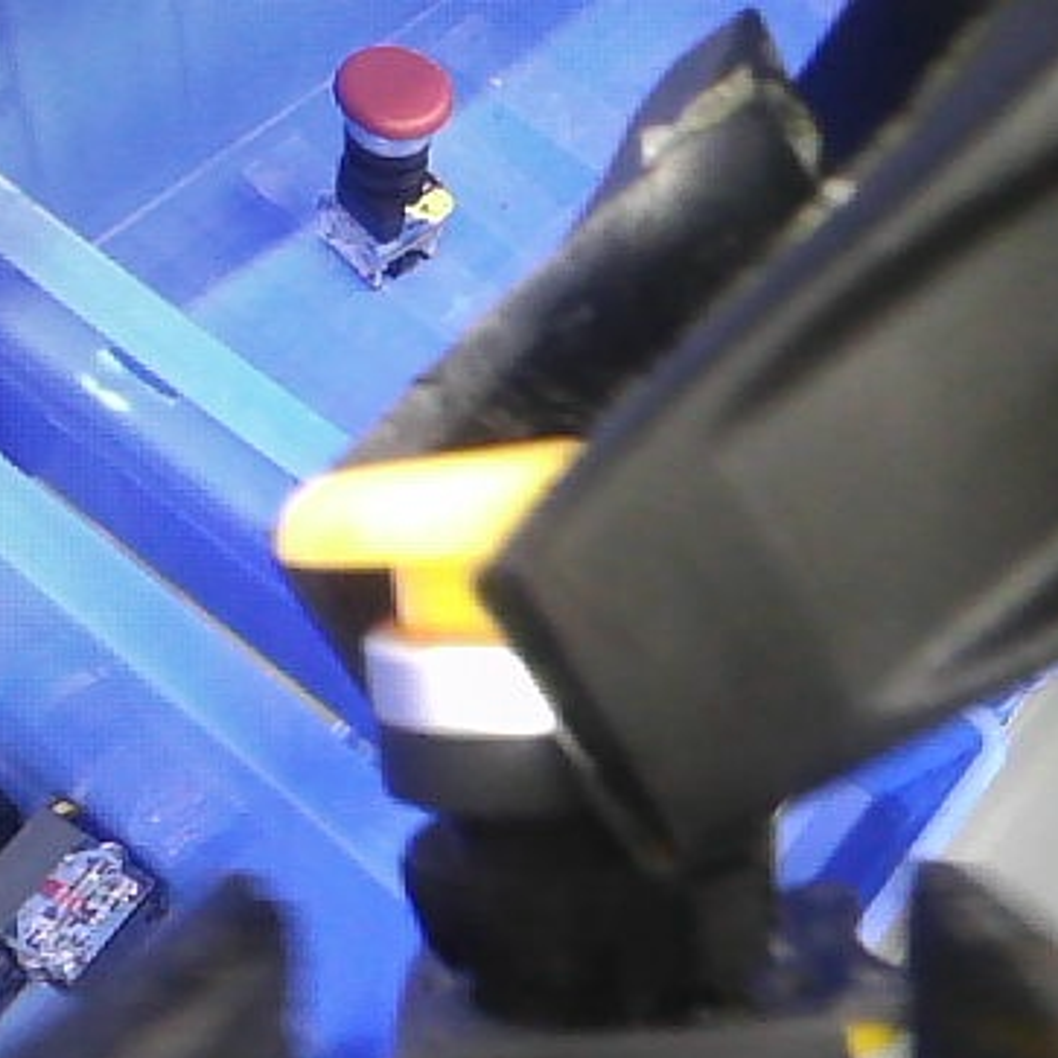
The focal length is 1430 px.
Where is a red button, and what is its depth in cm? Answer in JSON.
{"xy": [389, 88], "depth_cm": 46.8}
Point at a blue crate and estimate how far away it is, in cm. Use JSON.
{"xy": [77, 182], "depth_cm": 48.7}
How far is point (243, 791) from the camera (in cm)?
28.0
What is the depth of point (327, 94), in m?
0.565
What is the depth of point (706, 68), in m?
0.138
